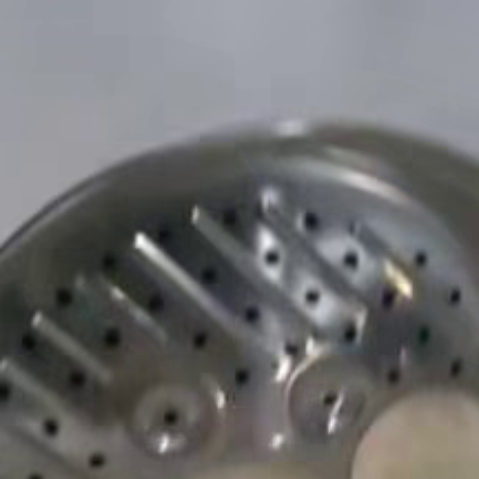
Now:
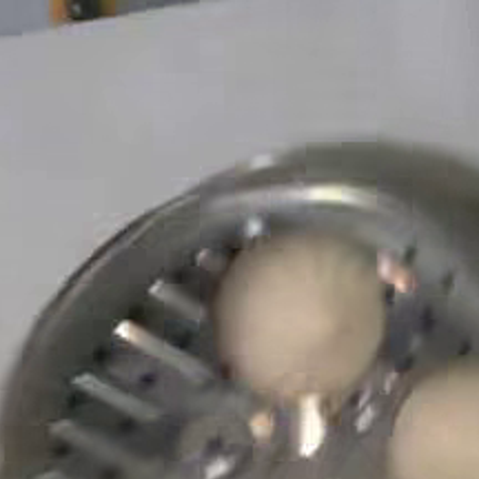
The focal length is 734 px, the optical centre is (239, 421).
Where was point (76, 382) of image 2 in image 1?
[33, 321]
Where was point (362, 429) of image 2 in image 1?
[331, 433]
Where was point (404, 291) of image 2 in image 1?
[407, 297]
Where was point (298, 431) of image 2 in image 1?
[262, 422]
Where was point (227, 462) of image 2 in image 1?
[180, 439]
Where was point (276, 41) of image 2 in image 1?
out of view
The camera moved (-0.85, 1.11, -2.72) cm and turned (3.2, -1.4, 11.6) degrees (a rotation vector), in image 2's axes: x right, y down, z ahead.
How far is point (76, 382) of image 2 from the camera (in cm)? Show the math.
Same point in image 1: (33, 321)
Lens distortion: small
Corrected for the turn = (33, 321) rotated by (-3.2, 1.4, -11.6) degrees = (41, 404)
Shift in x = 41 − 76 = -35 px
Pixels from centre = 41 − 239 = -198 px
Depth = (focal length × move right − pixels from centre × move ahead) / shift = (734 × (-0.85) − (-198) × (-2.72)) / (-35) = (-623.9 − 538.56) / (-35) = -1162.46 / (-35) = 33.2 cm
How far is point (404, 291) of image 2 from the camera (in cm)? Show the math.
Same point in image 1: (407, 297)
Lens distortion: small
Corrected for the turn = (407, 297) rotated by (-3.2, 1.4, -11.6) degrees = (400, 305)
Shift in y = 305 − 291 = 14 px
Pixels from centre = 305 − 421 = -116 px
Depth = (focal length × move down − pixels from centre × move ahead) / shift = (734 × 1.11 − (-116) × (-2.72)) / 14 = (814.74 − 315.52) / 14 = 499.22 / 14 = 35.7 cm
